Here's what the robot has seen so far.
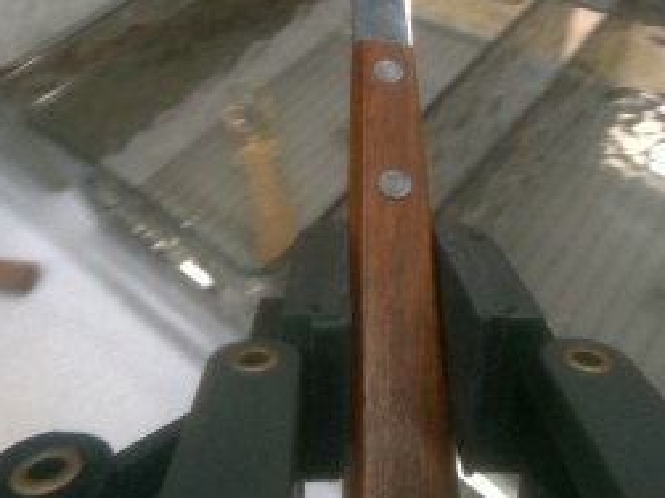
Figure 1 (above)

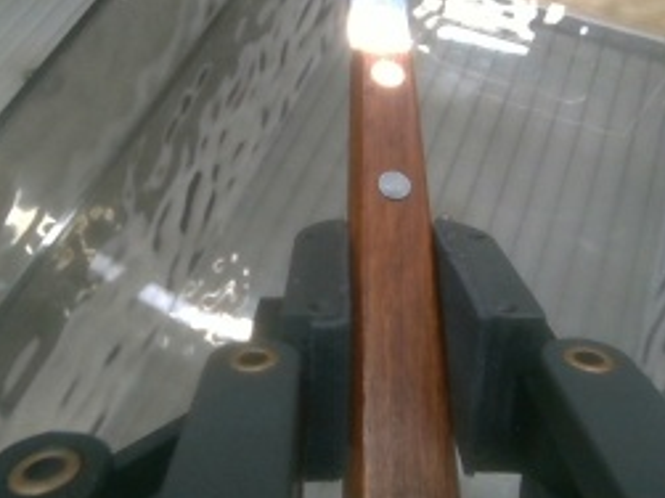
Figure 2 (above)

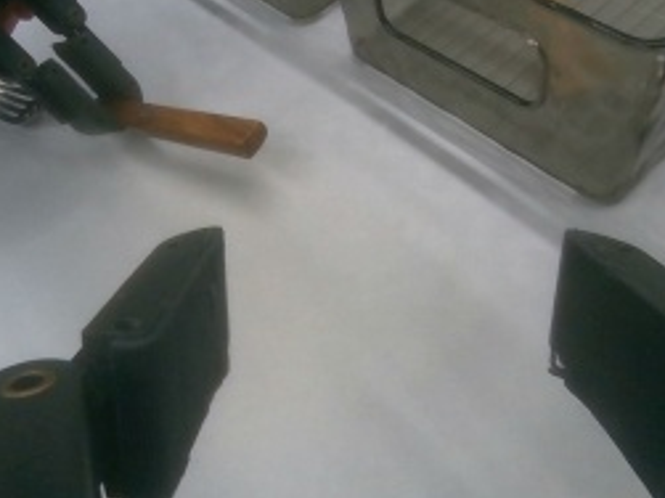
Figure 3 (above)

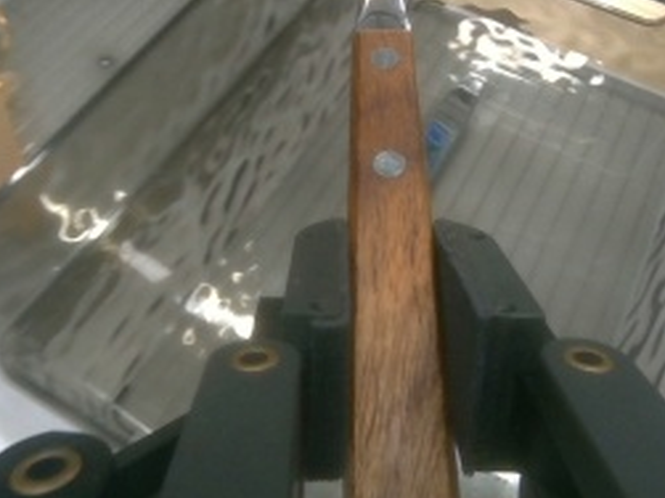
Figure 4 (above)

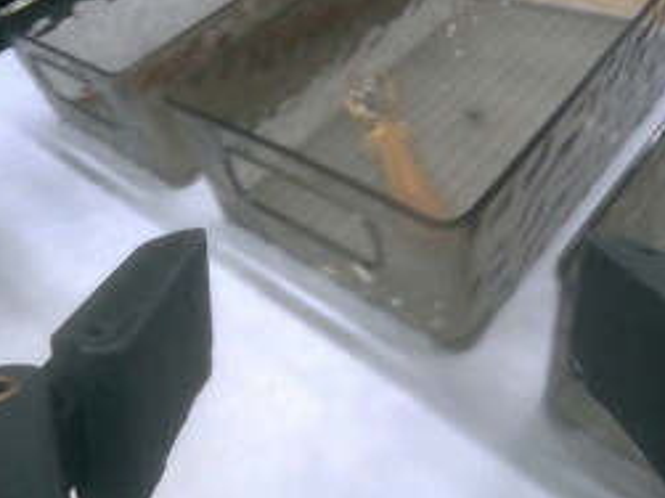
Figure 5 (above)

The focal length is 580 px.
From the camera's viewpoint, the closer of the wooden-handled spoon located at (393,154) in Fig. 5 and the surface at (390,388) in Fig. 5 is the surface at (390,388) in Fig. 5.
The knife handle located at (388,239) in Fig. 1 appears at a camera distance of 8 centimetres.
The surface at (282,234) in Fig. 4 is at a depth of 24 centimetres.
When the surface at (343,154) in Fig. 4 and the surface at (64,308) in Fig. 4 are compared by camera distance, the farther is the surface at (343,154) in Fig. 4.
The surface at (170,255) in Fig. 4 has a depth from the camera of 19 centimetres.
